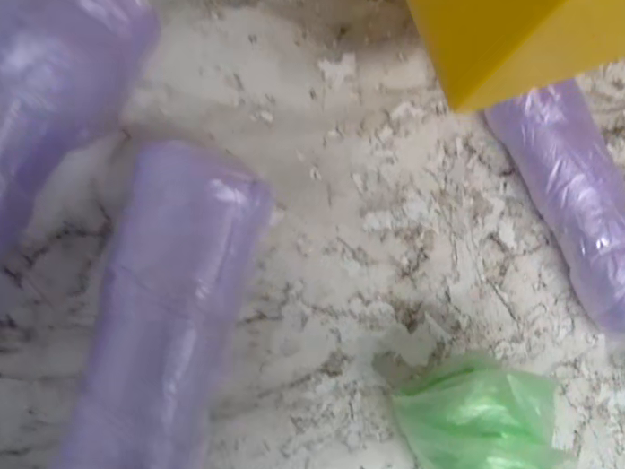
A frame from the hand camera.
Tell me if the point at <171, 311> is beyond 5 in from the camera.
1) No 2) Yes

2

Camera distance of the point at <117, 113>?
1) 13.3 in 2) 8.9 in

2

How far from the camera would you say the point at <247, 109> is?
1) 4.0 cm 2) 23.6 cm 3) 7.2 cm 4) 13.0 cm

2

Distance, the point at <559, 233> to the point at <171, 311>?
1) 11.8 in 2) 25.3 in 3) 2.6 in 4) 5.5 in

4

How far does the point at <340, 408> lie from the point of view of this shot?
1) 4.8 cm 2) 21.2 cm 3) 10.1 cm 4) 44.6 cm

2

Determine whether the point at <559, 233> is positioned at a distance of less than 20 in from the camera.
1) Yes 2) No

1

